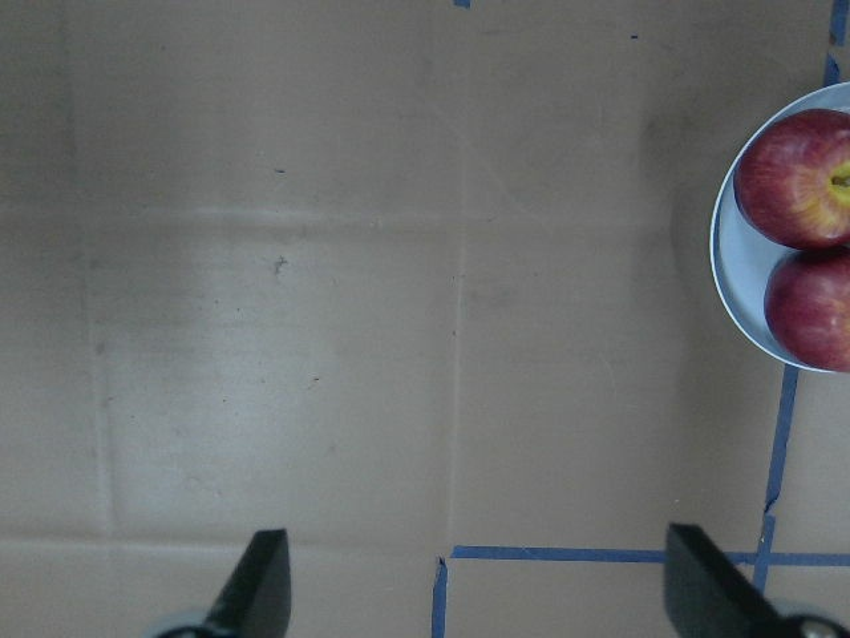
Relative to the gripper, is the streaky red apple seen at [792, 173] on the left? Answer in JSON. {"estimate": false}
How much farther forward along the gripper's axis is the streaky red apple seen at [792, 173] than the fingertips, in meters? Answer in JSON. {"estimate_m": 0.182}
